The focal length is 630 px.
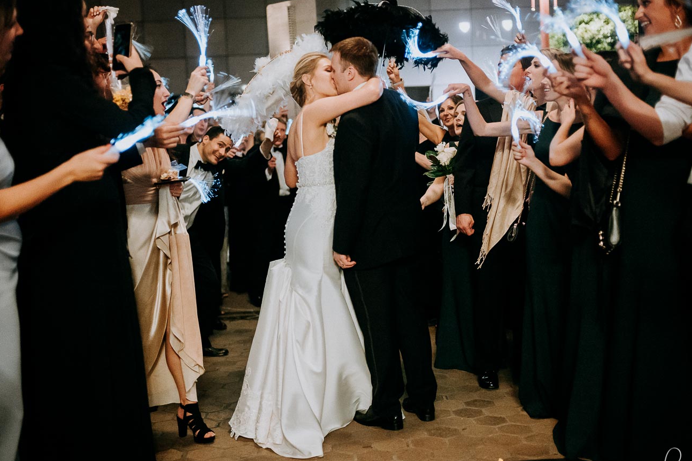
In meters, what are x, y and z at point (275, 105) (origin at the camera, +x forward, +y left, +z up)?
(4.30, 0.48, 0.85)

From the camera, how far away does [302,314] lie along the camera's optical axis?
3.55 metres

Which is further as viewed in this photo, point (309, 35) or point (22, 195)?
point (309, 35)

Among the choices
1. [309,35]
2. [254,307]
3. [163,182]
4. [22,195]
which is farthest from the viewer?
[254,307]

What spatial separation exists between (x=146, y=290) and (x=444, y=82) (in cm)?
1225

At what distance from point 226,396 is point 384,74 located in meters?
2.40

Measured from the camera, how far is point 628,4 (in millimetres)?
14515

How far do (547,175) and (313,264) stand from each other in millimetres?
1394

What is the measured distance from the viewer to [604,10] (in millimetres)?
1851

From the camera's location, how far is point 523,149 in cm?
342

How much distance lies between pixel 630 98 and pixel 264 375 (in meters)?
2.35

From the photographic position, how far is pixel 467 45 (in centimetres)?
1444

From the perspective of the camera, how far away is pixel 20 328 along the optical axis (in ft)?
7.45

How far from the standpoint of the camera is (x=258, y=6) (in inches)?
564

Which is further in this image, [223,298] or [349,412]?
[223,298]

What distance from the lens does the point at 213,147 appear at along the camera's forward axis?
5.27 meters

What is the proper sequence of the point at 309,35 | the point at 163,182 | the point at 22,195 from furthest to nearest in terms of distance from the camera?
1. the point at 309,35
2. the point at 163,182
3. the point at 22,195

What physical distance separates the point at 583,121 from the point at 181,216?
7.17ft

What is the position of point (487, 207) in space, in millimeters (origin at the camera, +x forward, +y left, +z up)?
(4270, -956, 154)

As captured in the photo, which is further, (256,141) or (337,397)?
(256,141)

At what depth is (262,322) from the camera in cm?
363

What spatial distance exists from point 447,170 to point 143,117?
267 cm

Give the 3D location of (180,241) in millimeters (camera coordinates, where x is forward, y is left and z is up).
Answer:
(3546, 922, -64)
